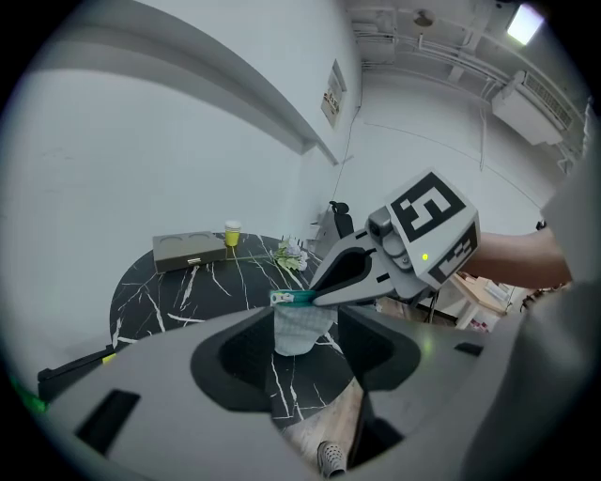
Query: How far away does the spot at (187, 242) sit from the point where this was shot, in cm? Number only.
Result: 42.7
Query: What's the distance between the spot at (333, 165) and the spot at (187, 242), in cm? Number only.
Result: 171.0
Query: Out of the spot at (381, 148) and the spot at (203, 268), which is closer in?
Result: spot at (203, 268)
